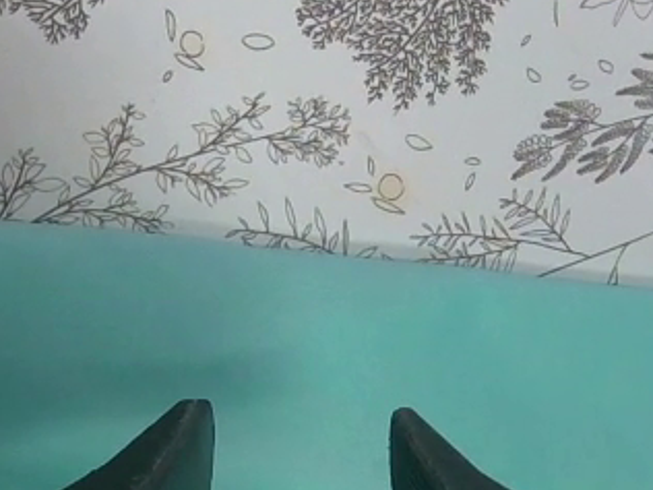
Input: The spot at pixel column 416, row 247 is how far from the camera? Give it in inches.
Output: 9
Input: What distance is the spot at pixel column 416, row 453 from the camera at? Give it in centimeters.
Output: 11
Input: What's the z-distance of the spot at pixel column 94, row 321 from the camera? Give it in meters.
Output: 0.19
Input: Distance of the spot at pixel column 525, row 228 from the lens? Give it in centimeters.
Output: 24
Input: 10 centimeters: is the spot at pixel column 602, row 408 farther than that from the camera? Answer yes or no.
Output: Yes
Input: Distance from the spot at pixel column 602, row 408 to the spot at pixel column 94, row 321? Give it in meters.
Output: 0.16
